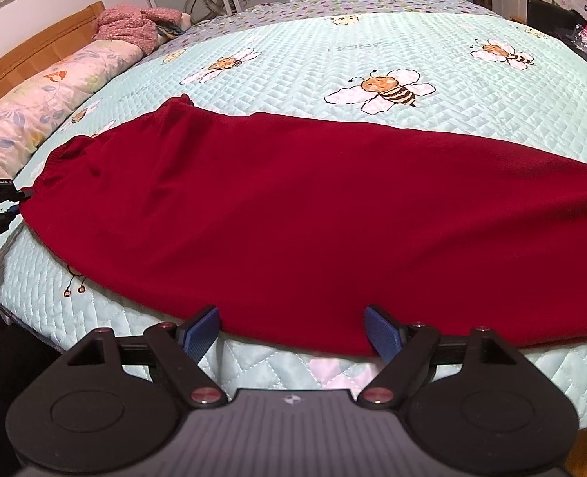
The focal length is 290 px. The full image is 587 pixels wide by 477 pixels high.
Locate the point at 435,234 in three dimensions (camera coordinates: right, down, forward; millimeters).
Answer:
(88, -3, 165)

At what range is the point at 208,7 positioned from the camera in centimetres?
181.7

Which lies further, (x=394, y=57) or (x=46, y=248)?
(x=394, y=57)

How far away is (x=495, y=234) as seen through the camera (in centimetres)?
15.4

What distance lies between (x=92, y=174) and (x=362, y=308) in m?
0.369

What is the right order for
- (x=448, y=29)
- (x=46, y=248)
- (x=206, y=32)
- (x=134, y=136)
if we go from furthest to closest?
(x=206, y=32)
(x=448, y=29)
(x=134, y=136)
(x=46, y=248)

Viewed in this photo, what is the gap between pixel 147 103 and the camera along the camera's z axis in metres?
0.484

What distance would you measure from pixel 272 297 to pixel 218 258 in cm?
4.8

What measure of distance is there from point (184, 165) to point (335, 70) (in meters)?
0.261

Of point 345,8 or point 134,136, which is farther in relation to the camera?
point 345,8

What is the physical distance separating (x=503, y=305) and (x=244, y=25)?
113.4 cm

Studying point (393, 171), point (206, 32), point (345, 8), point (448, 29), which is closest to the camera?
point (393, 171)

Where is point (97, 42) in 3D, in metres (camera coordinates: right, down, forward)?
(-0.937, -0.940, 0.910)

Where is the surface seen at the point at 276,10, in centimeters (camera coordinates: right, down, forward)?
(-7.2, -95.4, 94.4)

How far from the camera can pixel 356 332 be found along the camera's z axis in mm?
145

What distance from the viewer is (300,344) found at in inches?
5.82

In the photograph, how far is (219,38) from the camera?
759mm

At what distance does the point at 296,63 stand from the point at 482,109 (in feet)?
0.993

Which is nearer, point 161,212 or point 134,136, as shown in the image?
point 161,212

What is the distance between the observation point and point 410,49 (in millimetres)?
388

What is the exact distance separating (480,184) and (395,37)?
1.494 feet

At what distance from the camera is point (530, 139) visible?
0.209 meters

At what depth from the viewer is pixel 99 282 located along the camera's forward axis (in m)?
0.200
